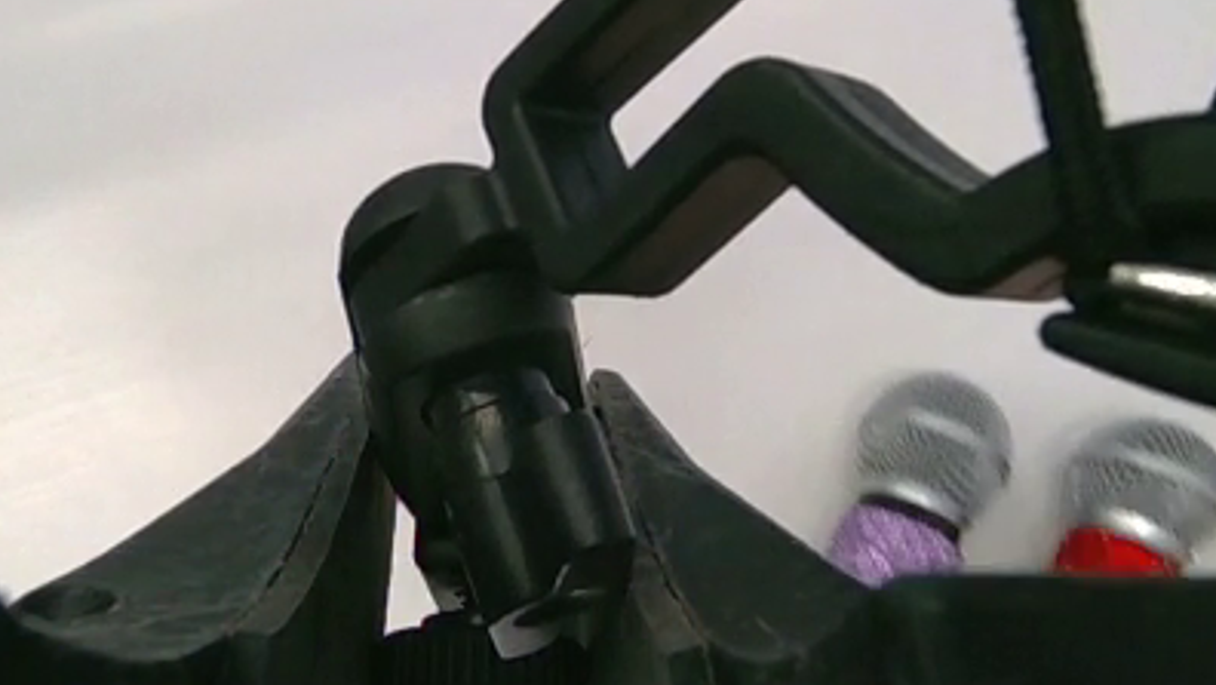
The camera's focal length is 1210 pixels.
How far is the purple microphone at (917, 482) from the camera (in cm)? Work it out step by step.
Physical span ≈ 4.0 cm
Edge pixels: (858, 467), (986, 500)
Apparent span = sqrt((986 - 858)^2 + (500 - 467)^2) = 132 px
Depth = focal length * physical span / apparent span = 1210 * 4.0 / 132 = 36.7 cm
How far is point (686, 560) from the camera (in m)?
0.09
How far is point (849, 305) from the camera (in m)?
0.46
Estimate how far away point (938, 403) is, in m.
0.39
